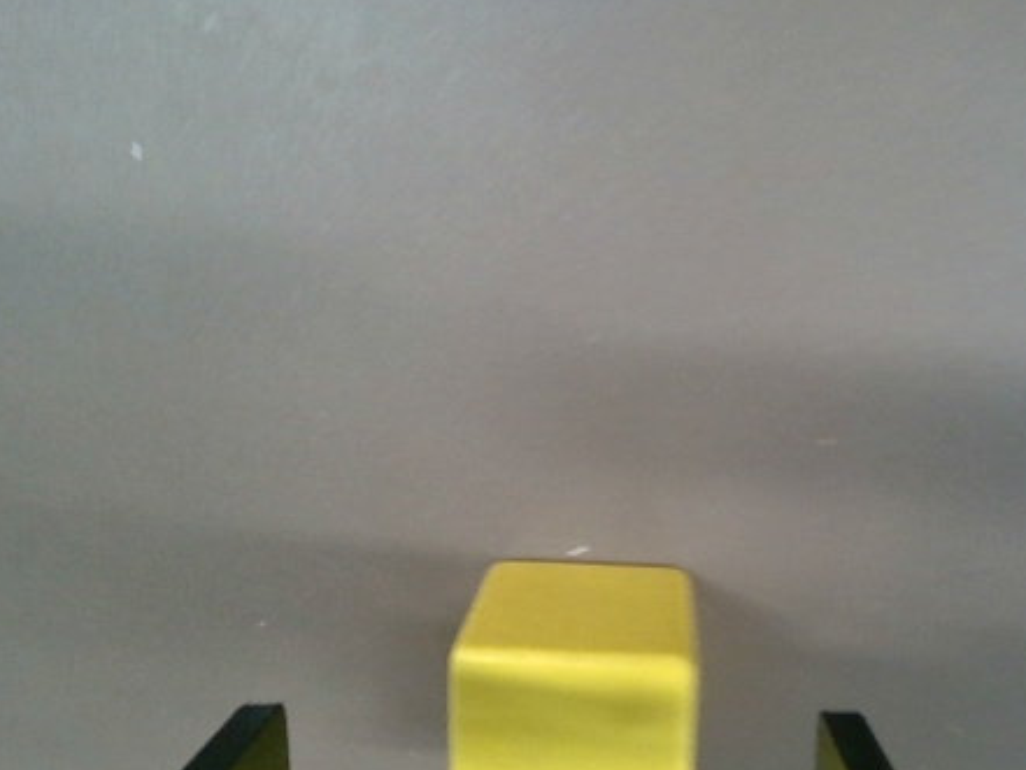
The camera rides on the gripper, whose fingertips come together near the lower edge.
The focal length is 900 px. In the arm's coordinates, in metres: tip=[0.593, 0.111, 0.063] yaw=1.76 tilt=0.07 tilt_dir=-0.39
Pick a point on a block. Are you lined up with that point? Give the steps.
Block: at (578, 710)
Going straight down, the gripper lands at: (568, 691)
Offset right in the picture ≈ 0.002 m
Offset up in the picture ≈ -0.004 m
Picture right, in the arm's axes = (cos(yaw), sin(yaw)) = (cos(1.76), sin(1.76)) = (-0.188, 0.982)
Picture up, in the arm's axes = (-sin(yaw), cos(yaw)) = (-0.982, -0.188)
Move = offset right × picture right + offset up × picture up = 0.002 × (-0.188, 0.982) + (-0.004) × (-0.982, -0.188) = (0.004, 0.003) m
Goal = tip + move = (0.593, 0.111) + (0.004, 0.003) = (0.597, 0.114) m
Length of the move = √(0.004² + 0.003²) = 0.005 m
Lined up (within 0.02 m)? 0.005 < 0.02, so yes
